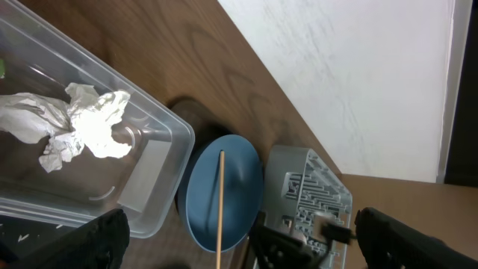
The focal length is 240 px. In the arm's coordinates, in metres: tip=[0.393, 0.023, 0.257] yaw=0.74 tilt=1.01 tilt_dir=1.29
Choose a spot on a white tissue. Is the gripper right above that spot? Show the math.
White tissue: at (37, 116)
Where the gripper would land: (39, 165)
Error right in the picture ≈ -0.010 m
Error up in the picture ≈ 0.050 m
Picture right, in the arm's axes = (cos(yaw), sin(yaw)) = (cos(0.74), sin(0.74)) = (0.738, 0.674)
Picture up, in the arm's axes = (-sin(yaw), cos(yaw)) = (-0.674, 0.738)
Move = error right · picture right + error up · picture up = -0.010 · (0.738, 0.674) + 0.050 · (-0.674, 0.738) = (-0.041, 0.030) m
Target = tip + move = (0.393, 0.023) + (-0.041, 0.030) = (0.352, 0.053) m
Length of the move = √((-0.041)² + 0.030²) = 0.051 m
Lined up (within 0.02 m)? 0.051 ≥ 0.02, so no
